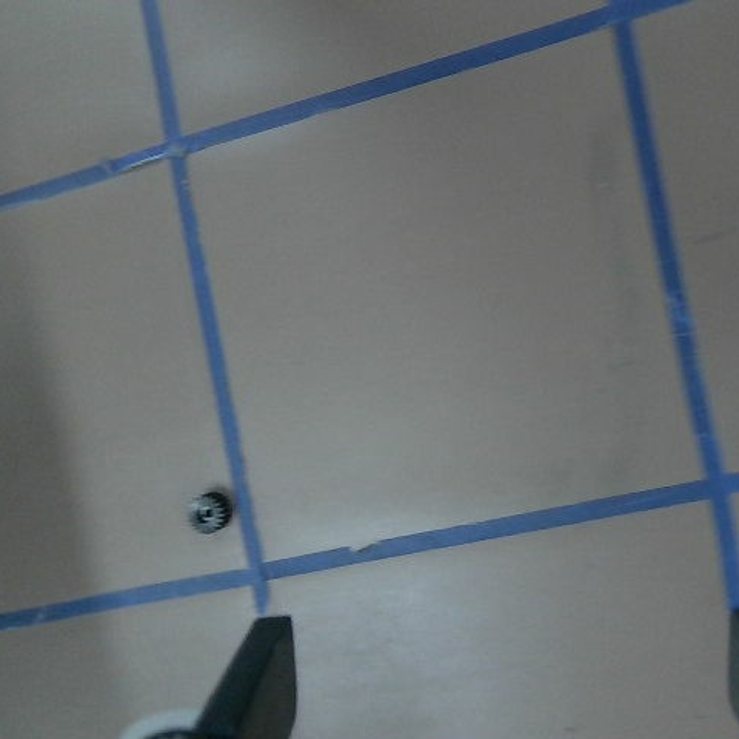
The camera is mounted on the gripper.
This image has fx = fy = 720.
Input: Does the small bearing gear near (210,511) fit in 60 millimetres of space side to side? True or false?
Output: True
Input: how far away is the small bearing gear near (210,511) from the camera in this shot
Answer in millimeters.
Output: 394 millimetres
